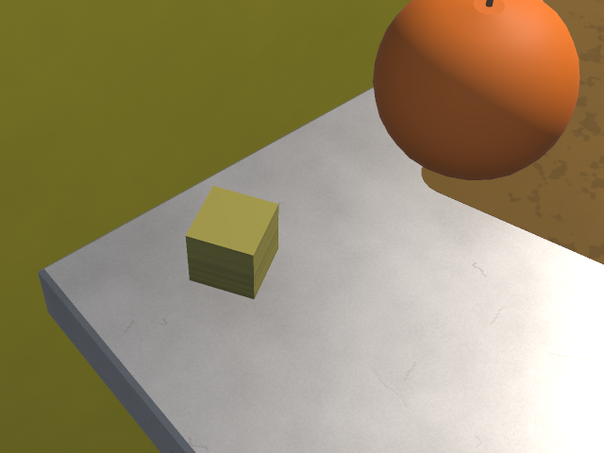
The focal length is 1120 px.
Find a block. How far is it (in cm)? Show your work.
Location: (232, 242)
Endpoints: (218, 287), (246, 194)
Size in the image = sqrt((246 - 218)**2 + (287 - 194)**2) = 97 px
Physical size ~ 3.5 cm
Distance = focal length * physical size / size in the image = 1120 * 3.5 / 97 = 40.4 cm
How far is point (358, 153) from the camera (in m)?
0.453
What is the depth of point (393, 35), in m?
0.414
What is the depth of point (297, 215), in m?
0.431
